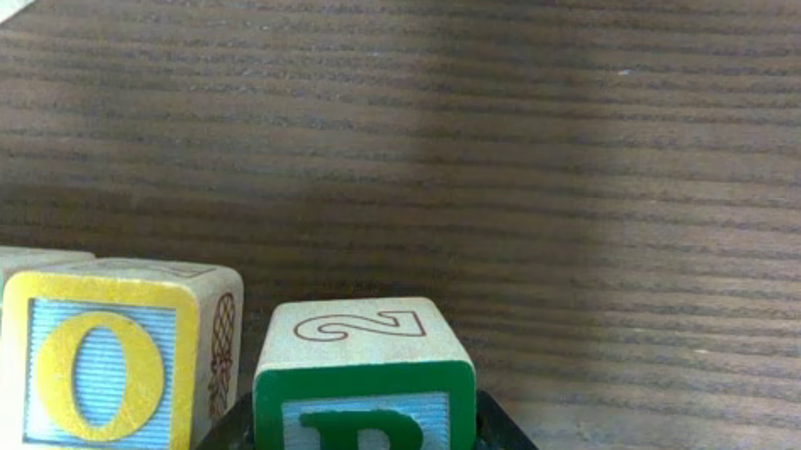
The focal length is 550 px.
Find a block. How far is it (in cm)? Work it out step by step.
Position in the image: (364, 381)
Opposite edges: (256, 416), (475, 416)
Size in the image = 475 - 256 = 219 px
Physical size ≈ 3.0 cm
Distance from the camera = focal length × physical size / size in the image = 550 × 3.0 / 219 = 7.5 cm
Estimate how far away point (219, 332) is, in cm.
9.5
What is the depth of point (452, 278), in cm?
11.1
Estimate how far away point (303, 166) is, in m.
0.11
